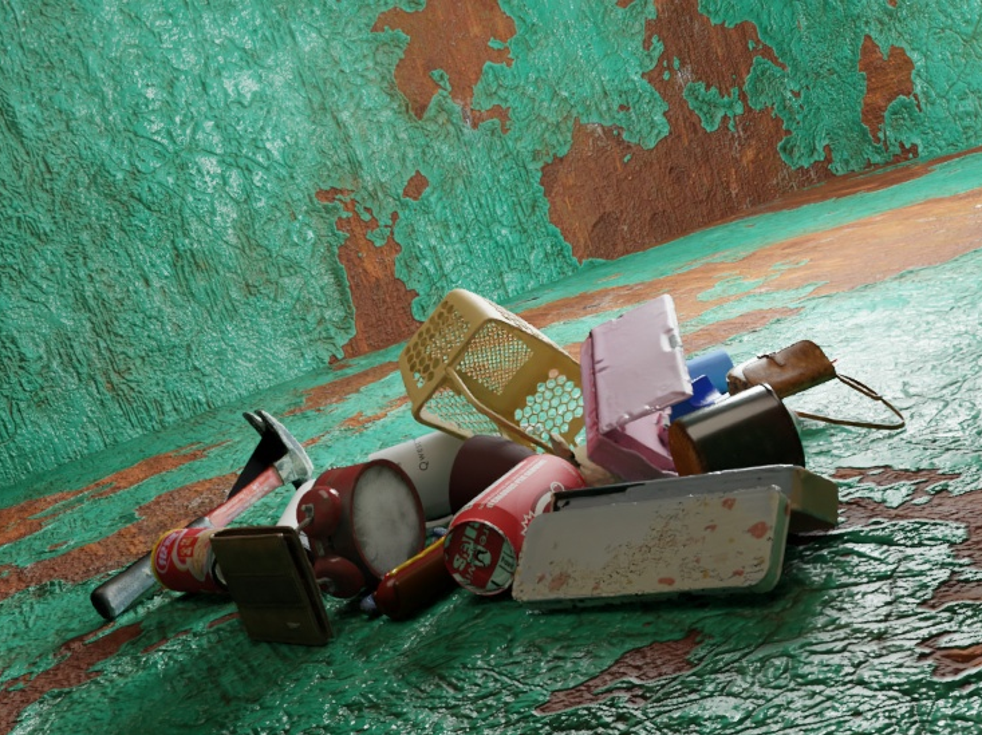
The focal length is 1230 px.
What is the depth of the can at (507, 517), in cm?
98.4
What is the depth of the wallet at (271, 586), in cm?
100.2
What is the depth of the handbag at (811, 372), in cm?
109.7
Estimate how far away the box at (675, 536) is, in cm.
86.8
